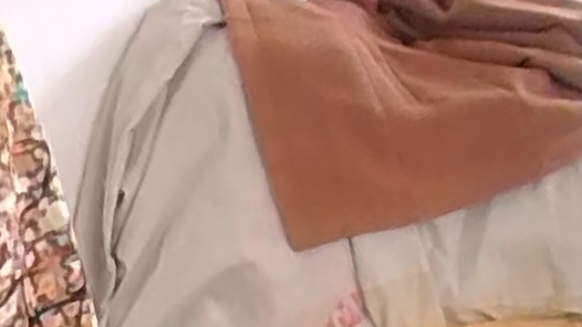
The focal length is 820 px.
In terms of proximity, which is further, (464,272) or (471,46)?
(471,46)

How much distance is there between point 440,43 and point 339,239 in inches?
13.27

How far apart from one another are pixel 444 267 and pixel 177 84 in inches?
14.02

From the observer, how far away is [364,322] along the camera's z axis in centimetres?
86.1

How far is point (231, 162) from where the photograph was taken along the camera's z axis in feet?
2.83

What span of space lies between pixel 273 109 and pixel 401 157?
0.15 metres

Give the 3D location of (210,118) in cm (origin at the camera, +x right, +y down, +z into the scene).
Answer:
(-8.5, -4.8, 87.8)

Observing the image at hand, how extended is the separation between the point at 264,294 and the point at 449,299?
0.20m

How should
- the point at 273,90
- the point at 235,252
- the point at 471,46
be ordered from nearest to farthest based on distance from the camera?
the point at 235,252 < the point at 273,90 < the point at 471,46

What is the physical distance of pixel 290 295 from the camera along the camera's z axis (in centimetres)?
86.1

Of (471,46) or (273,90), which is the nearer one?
(273,90)

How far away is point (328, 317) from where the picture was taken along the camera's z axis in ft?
2.84

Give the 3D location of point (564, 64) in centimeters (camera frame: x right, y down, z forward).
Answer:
(35.0, -12.7, 102.6)

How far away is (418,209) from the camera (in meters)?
0.90

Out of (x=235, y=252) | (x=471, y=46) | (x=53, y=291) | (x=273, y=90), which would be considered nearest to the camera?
(x=53, y=291)

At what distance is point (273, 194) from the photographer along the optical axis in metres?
0.90

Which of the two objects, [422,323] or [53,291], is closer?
[53,291]

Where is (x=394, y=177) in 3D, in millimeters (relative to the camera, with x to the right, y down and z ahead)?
(114, 15, 894)

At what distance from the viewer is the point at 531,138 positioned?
947 millimetres

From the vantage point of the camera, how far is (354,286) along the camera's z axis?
859mm

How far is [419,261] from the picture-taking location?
88.0 centimetres

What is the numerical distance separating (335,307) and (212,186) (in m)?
0.18

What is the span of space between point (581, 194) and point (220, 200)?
0.40 meters
